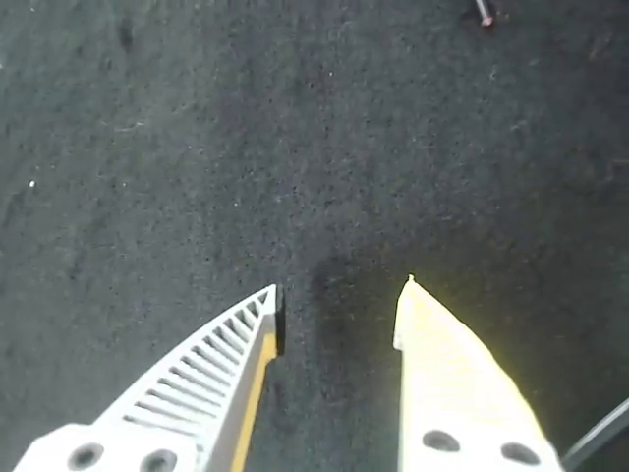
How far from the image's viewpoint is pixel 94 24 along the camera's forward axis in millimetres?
155

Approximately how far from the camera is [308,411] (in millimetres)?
139

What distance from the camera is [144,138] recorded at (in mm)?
151

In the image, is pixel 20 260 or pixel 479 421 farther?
pixel 20 260

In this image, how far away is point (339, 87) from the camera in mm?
135

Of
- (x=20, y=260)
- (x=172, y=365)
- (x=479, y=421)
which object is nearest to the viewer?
(x=479, y=421)

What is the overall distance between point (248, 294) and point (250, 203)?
0.03 m

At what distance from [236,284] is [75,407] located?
0.254 ft

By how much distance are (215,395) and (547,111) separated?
11.1 centimetres

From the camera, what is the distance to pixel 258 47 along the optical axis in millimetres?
141

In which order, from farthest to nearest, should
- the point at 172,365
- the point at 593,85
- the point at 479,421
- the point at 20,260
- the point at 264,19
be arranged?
1. the point at 20,260
2. the point at 264,19
3. the point at 593,85
4. the point at 172,365
5. the point at 479,421

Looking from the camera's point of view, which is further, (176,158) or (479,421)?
(176,158)

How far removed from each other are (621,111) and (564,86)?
16 mm

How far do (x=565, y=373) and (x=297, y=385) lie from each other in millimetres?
76

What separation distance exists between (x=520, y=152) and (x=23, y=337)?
17.9cm

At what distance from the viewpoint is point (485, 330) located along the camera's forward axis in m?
0.13

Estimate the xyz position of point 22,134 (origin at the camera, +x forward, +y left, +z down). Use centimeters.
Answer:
(16.3, 10.3, -3.5)

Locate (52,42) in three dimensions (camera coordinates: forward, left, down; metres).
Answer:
(0.159, 0.089, -0.067)

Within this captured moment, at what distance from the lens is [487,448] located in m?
0.07

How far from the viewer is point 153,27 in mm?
149

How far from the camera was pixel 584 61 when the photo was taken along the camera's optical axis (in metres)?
0.12

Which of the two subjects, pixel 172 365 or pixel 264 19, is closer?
pixel 172 365

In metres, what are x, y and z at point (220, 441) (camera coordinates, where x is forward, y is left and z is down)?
(0.080, 0.015, 0.038)
